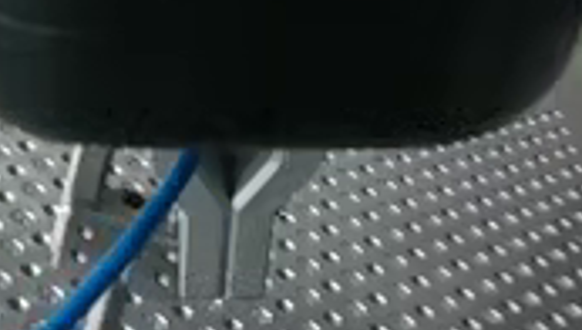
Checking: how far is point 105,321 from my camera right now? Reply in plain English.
Its depth is about 24.0cm.
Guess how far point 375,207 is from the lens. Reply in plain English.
48.9cm from the camera.
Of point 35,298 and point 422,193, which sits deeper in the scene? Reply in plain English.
Point 422,193, it's more distant.
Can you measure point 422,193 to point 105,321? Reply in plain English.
Close to 29.6cm.
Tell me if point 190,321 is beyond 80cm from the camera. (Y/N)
N.
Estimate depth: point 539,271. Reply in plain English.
Around 48.7cm.
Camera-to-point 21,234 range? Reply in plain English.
Around 39.1cm.
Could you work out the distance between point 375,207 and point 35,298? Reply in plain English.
18.4cm or so.
